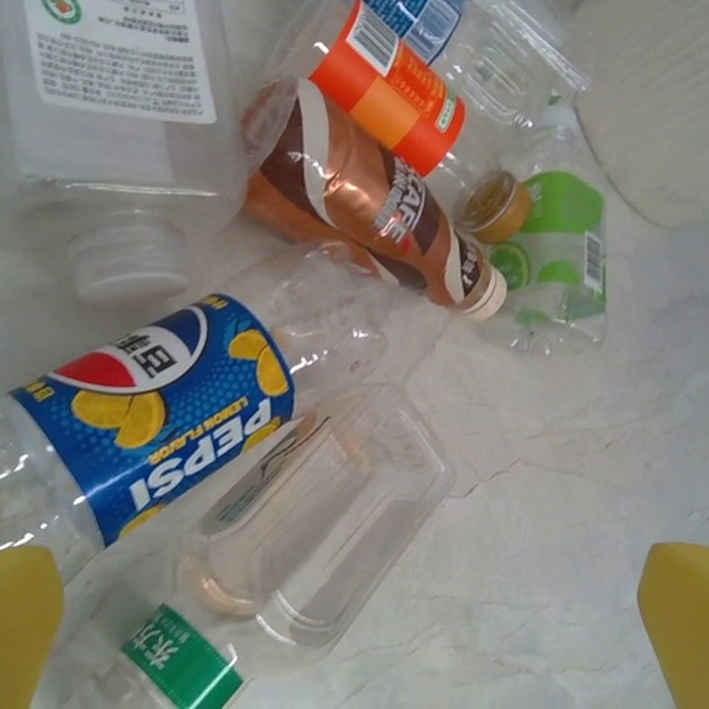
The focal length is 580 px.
To point right at the white label at (120, 62), I need to shift 3.0 in to the left and 3.0 in up.
Along the gripper's pointing direction, the brown bottle at (375, 207) lies ahead of the fingertips by 7.1 in.
Only counting the approach direction, the green label at (180, 659) is forward of the fingertip plane by 2.0 in.
In camera coordinates, the blue-labelled Pepsi bottle at (161, 414) has a depth of 6.8 in.
The off-center distance of the green label at (180, 659) from the gripper centerline is 2.0 in to the left.
The lateral and vertical move bringing the gripper in line with the brown bottle at (375, 207) is 0.5 in to the right and 0.8 in up.
The lateral offset of the blue-labelled Pepsi bottle at (161, 414) from the gripper fingertips is 2.2 in to the left.
